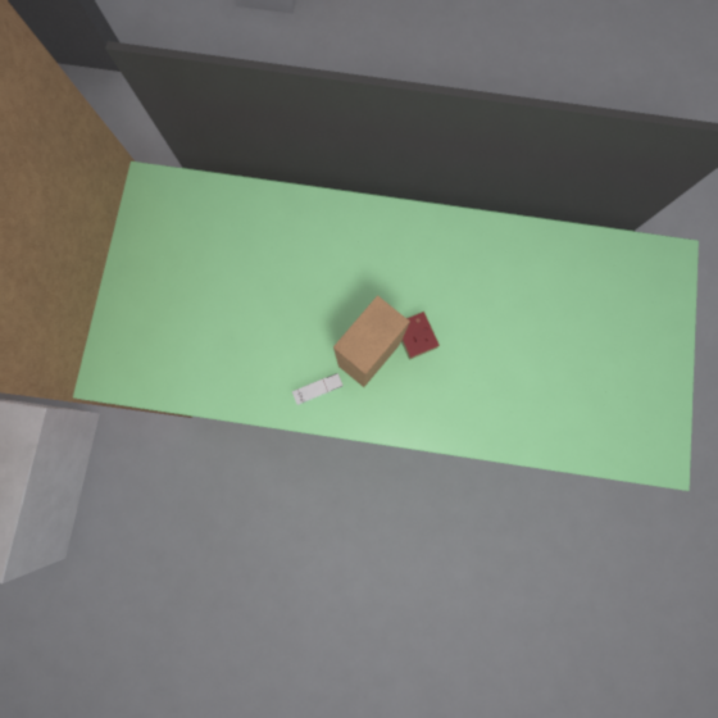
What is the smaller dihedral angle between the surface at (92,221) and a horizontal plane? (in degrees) 90
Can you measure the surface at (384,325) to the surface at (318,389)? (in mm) 276
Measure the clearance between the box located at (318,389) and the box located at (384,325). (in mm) 13
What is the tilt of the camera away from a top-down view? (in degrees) 9
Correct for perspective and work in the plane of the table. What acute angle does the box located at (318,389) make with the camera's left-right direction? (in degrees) 23
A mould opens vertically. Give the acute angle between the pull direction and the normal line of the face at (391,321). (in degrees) 0
